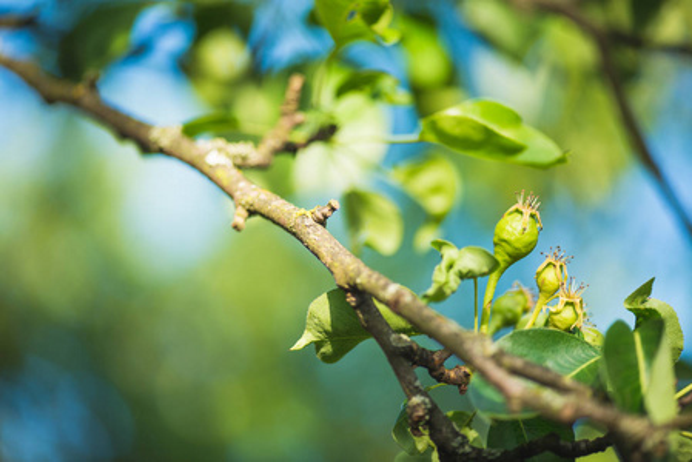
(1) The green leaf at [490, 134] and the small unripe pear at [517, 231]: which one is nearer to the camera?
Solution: small unripe pear
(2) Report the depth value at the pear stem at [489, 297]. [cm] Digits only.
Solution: 22.1
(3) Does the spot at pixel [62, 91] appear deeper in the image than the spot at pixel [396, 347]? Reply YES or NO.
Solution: YES
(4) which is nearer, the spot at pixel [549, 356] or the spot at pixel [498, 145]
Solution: spot at pixel [549, 356]
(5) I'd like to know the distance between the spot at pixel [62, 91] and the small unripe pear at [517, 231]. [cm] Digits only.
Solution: 24.0
